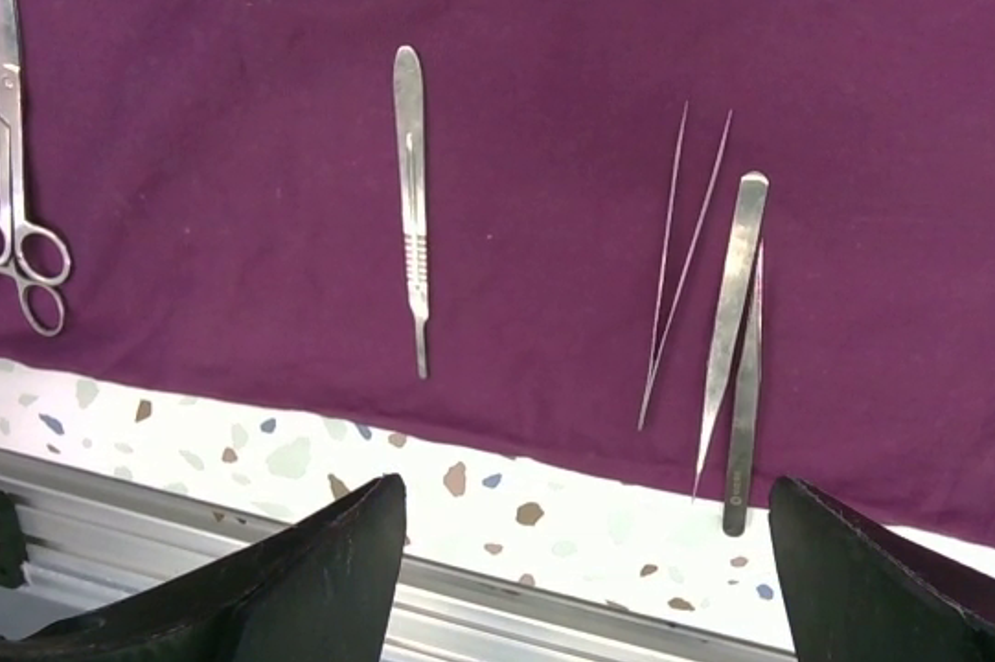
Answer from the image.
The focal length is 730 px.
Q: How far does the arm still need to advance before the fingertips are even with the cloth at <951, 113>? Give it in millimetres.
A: 147 millimeters.
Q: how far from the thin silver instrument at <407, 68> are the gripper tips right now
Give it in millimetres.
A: 201 millimeters.
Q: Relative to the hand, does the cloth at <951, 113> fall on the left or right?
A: Right.
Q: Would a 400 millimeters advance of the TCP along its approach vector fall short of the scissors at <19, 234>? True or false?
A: False.
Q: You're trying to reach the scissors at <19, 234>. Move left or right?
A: Left.
